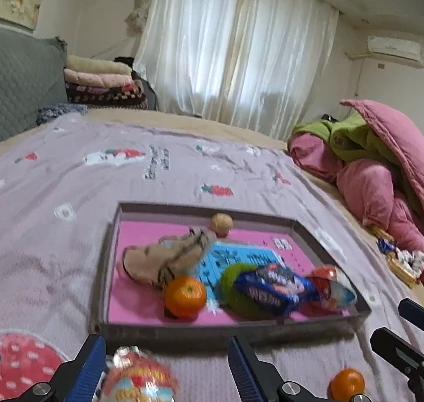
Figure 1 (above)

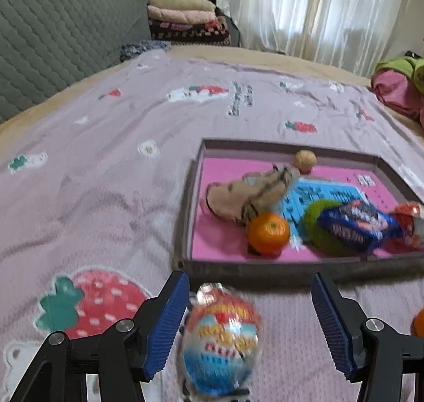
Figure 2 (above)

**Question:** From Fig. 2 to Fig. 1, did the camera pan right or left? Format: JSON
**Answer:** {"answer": "right"}

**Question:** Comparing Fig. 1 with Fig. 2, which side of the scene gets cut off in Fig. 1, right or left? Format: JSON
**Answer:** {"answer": "left"}

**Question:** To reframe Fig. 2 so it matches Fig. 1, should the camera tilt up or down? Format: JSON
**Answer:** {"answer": "up"}

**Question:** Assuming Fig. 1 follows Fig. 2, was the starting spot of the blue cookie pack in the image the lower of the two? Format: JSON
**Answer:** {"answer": "no"}

